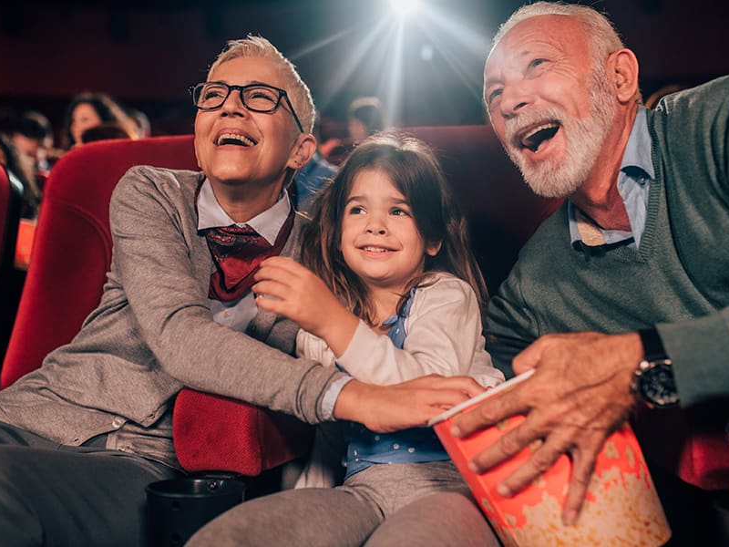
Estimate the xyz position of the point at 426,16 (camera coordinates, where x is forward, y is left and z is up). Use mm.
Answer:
(9608, -754, 3096)

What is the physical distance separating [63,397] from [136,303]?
24cm

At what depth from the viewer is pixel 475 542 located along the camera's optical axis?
3.31 ft

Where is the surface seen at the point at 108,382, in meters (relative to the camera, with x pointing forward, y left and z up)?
(1.38, 0.44, -0.19)

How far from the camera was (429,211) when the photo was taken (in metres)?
1.44

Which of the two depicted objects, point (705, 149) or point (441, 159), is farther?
point (441, 159)

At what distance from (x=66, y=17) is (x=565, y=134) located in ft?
32.9

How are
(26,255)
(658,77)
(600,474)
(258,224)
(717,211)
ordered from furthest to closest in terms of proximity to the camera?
(658,77) → (26,255) → (258,224) → (717,211) → (600,474)

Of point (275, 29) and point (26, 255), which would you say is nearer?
point (26, 255)

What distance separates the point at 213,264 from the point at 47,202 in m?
0.52

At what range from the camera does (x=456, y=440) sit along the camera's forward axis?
38.3 inches

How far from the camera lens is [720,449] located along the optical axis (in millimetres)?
1023

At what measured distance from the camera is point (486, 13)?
29.1 ft

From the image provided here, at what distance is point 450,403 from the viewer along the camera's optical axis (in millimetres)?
1049

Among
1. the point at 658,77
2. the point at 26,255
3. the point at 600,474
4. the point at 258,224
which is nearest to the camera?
the point at 600,474

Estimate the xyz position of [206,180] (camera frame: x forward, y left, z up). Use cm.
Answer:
(153, 30, 18)

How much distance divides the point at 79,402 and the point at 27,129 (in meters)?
5.02

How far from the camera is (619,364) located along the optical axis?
100cm

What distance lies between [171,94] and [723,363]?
10194 millimetres

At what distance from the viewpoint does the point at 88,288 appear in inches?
66.8

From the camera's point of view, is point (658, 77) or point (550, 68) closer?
point (550, 68)

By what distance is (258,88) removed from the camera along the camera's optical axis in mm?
1479

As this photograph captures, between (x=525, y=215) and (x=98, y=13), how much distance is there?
387 inches
